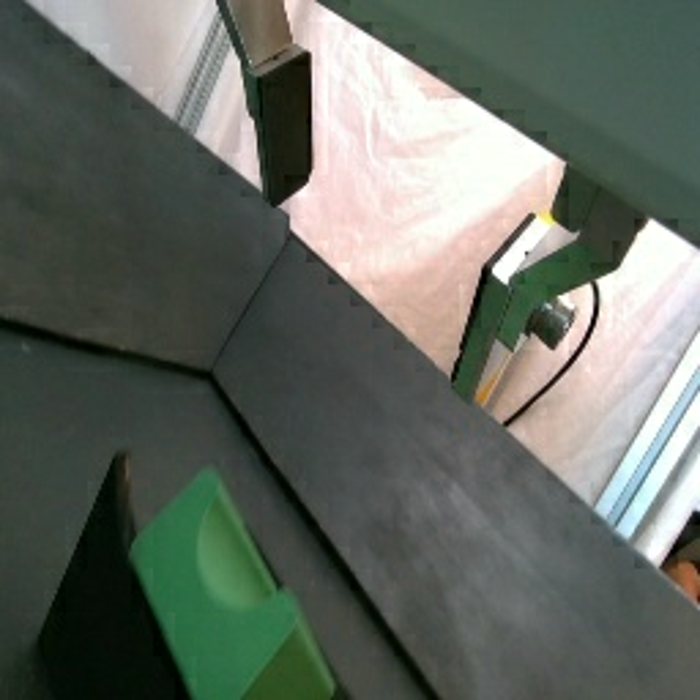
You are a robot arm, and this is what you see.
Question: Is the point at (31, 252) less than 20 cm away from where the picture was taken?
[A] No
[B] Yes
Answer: [A] No

